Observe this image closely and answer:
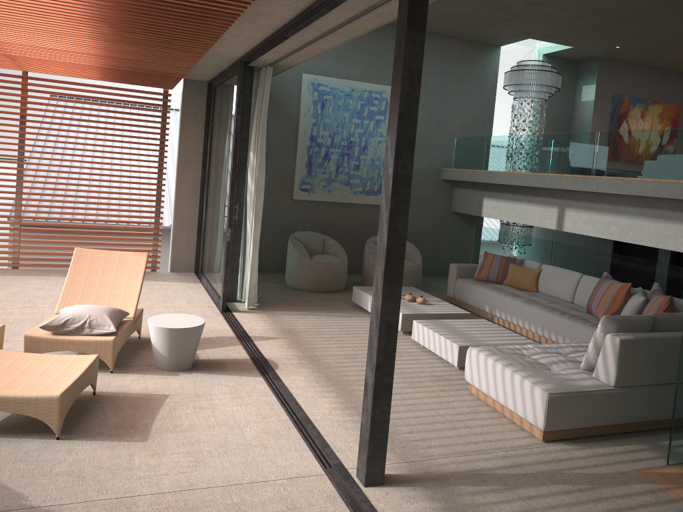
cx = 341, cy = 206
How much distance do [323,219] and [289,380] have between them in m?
5.18

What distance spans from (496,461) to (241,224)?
4.47m

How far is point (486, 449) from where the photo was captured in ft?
12.9

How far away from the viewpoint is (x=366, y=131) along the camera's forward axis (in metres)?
10.0

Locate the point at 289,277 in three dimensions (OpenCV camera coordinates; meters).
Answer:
(-0.75, 1.04, 8.58)

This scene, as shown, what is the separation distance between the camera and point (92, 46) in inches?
226

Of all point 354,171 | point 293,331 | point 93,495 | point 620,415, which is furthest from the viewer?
point 354,171

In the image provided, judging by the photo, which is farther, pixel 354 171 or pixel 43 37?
pixel 354 171

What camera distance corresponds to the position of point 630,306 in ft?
19.7

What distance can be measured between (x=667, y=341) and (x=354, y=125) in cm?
643

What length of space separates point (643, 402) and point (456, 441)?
1488 millimetres

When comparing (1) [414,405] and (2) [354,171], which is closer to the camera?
(1) [414,405]

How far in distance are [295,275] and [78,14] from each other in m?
4.94

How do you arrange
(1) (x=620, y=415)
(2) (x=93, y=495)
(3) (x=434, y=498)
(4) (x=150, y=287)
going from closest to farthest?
1. (2) (x=93, y=495)
2. (3) (x=434, y=498)
3. (1) (x=620, y=415)
4. (4) (x=150, y=287)

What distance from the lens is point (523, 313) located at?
22.7 ft

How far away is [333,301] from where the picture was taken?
26.1 feet

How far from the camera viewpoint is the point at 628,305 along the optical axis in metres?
6.05

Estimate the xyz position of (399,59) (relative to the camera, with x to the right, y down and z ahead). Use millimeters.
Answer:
(316, -804, 3224)

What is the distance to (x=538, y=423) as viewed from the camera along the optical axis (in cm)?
408

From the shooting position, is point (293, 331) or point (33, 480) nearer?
point (33, 480)

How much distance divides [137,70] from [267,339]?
3.61 metres

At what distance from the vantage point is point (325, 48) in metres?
5.80

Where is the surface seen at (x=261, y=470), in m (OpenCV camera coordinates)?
(-0.47, 1.54, 3.45)
